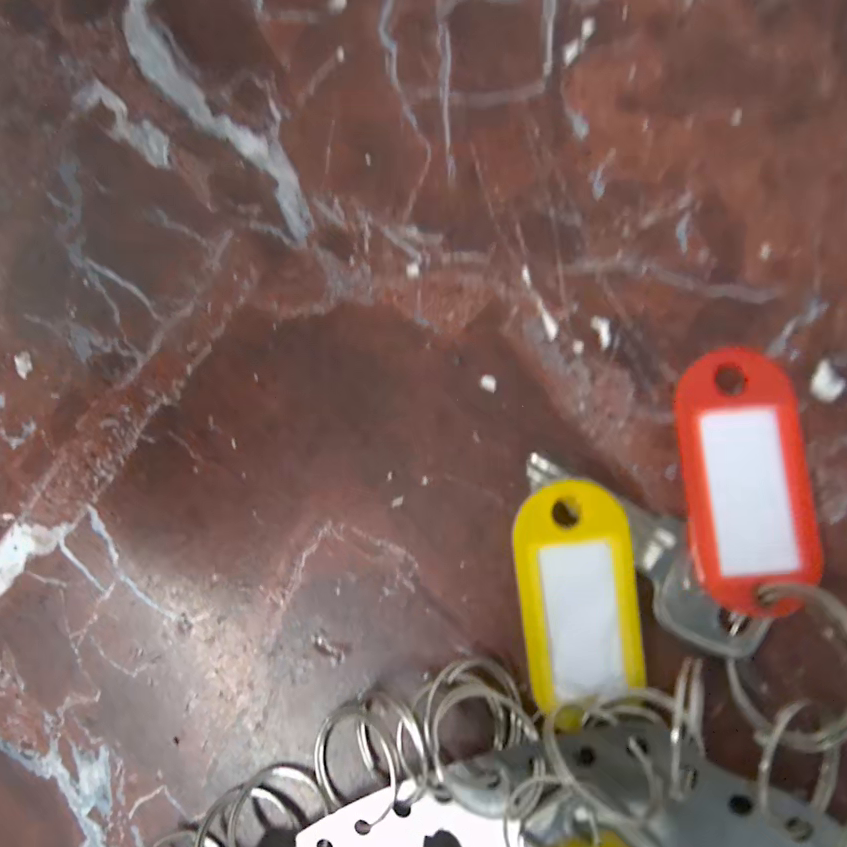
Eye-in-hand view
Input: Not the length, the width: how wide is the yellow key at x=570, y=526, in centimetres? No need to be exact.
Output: 2cm.
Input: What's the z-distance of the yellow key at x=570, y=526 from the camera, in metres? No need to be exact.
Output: 0.14m.
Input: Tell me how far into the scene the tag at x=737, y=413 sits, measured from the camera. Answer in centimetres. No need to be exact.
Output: 13cm.
